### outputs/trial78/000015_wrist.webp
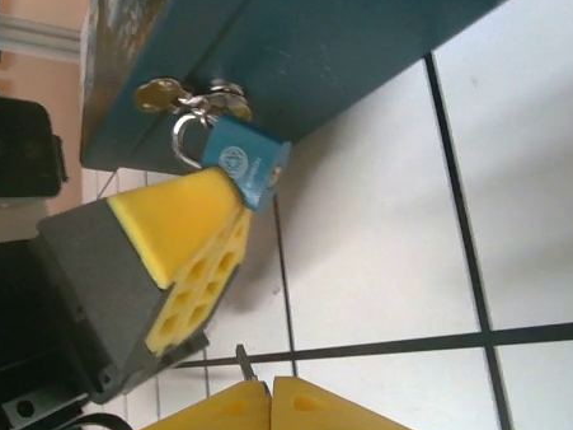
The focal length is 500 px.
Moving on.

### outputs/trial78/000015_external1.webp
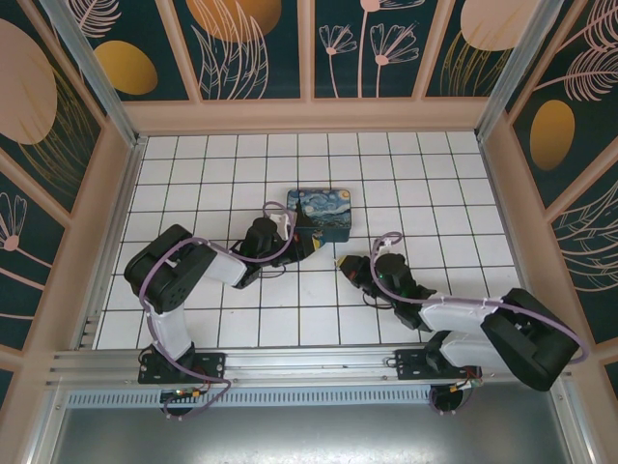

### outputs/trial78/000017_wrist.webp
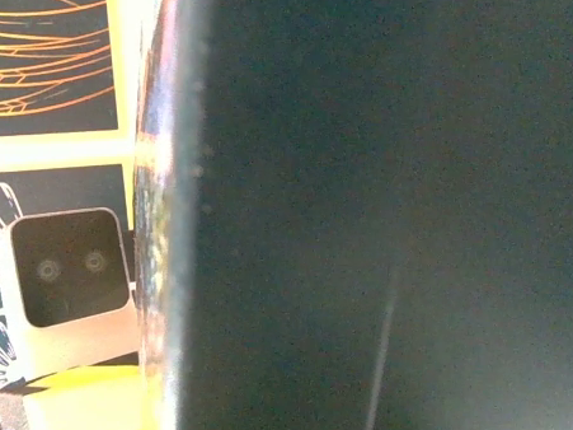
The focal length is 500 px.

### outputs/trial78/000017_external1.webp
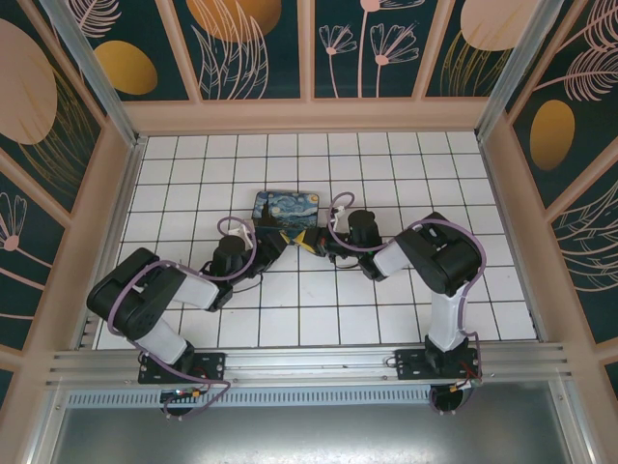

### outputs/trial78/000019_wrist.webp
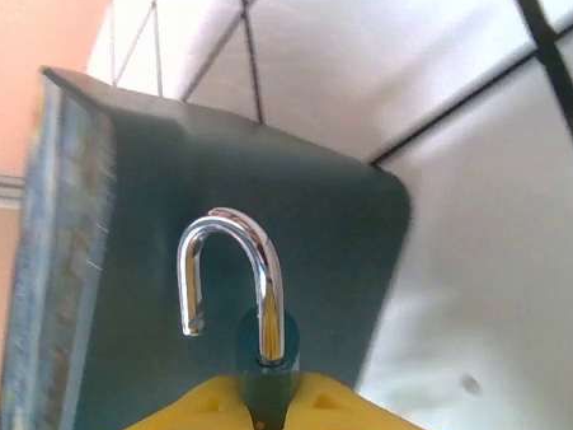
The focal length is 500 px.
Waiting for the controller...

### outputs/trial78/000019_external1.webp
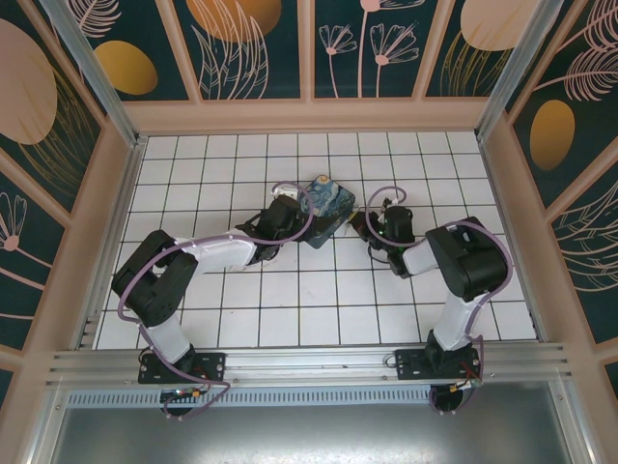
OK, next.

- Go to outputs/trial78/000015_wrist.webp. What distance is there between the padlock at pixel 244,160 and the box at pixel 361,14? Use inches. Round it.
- Approximately 2 inches.
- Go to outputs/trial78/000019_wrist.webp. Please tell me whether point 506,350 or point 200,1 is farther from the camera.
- Looks like point 200,1.
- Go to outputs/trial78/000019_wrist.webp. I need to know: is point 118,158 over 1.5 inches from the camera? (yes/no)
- yes
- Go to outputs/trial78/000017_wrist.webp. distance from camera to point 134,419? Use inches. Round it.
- Close to 4 inches.
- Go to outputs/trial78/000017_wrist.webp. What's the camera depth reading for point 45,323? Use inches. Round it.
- I'd say 7 inches.
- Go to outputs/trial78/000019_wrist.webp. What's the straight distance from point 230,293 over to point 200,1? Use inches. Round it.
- approx 8 inches
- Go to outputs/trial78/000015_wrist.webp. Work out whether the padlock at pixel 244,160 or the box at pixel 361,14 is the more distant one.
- The padlock, by depth.
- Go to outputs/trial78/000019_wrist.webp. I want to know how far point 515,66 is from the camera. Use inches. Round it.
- I'd estimate 4 inches.
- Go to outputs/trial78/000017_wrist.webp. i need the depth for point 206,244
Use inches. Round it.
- It's 2 inches away.
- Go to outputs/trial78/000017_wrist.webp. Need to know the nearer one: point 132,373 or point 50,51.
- Closer: point 132,373
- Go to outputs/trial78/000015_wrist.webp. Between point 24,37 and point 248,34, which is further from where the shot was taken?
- Point 24,37 is further away.
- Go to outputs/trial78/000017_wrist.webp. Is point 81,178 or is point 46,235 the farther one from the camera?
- That would be point 81,178.
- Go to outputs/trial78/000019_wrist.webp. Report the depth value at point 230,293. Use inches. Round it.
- 4 inches or so.
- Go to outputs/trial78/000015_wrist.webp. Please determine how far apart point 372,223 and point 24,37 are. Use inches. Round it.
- Around 31 inches.
